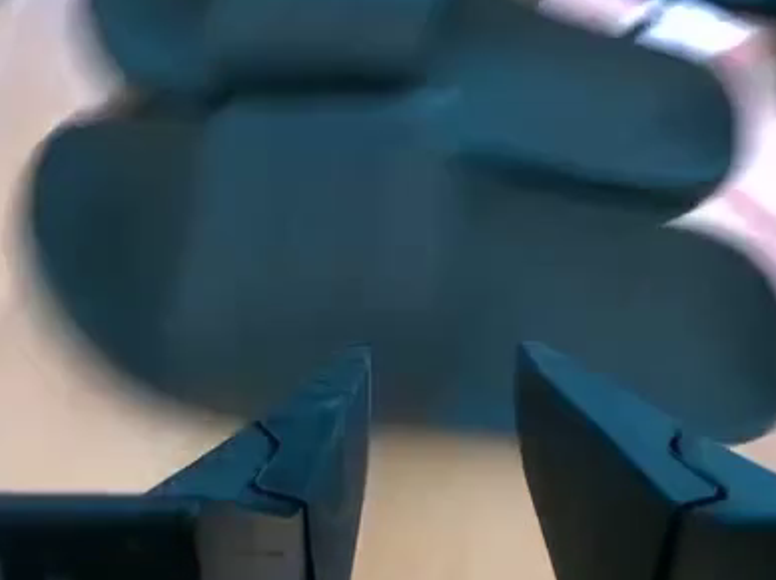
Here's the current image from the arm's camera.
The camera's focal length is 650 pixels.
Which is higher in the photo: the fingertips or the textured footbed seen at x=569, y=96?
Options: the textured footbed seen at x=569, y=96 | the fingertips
the textured footbed seen at x=569, y=96

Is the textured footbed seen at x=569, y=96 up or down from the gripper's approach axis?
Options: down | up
up

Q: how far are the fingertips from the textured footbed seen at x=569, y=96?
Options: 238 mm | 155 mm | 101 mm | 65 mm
155 mm

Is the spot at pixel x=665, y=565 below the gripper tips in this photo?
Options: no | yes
yes

